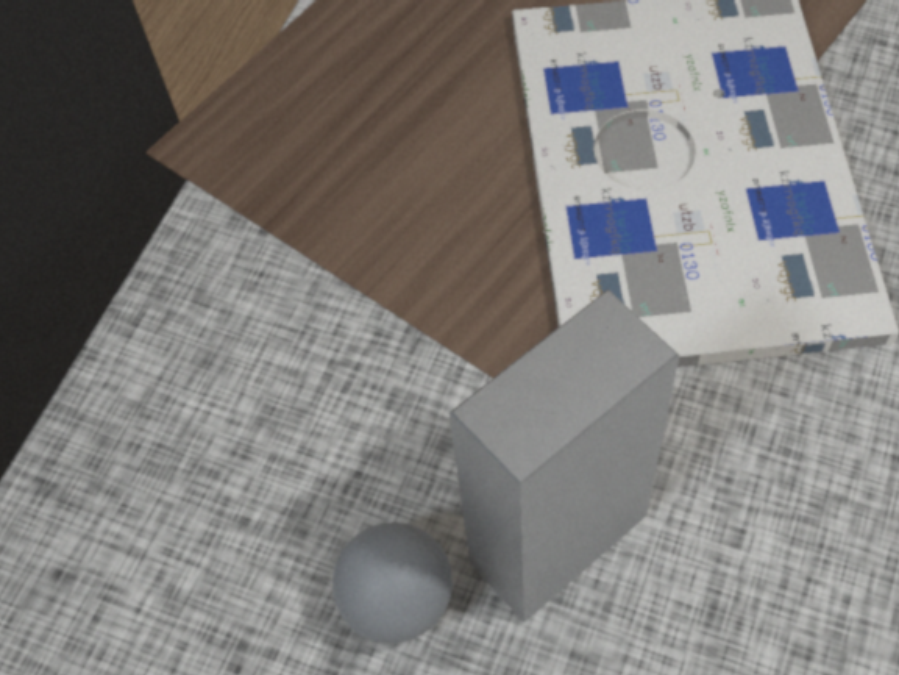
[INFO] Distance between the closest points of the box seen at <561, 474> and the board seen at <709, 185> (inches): 1.5
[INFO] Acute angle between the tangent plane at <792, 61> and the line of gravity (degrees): 90
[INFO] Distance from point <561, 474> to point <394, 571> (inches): 3.5
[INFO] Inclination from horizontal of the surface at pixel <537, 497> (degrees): 90
